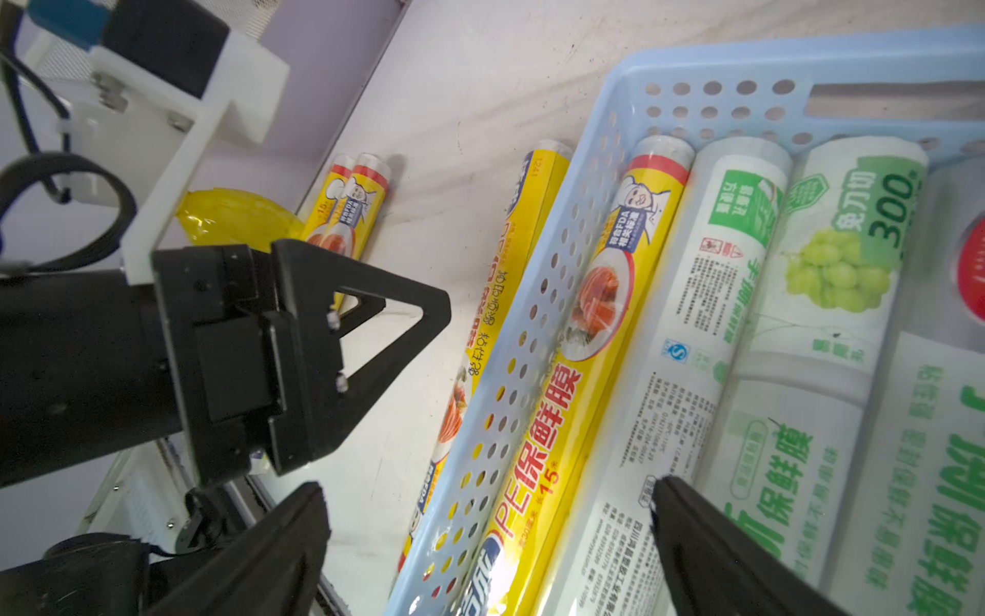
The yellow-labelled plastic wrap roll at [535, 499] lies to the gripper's right.
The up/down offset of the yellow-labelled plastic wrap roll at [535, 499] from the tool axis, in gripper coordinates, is 8.3 cm down.
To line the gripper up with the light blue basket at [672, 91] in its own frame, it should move 10.3 cm right and 10.0 cm up.
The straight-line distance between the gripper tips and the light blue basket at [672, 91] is 21.7 cm.
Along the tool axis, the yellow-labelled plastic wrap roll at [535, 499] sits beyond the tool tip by 5.9 cm.
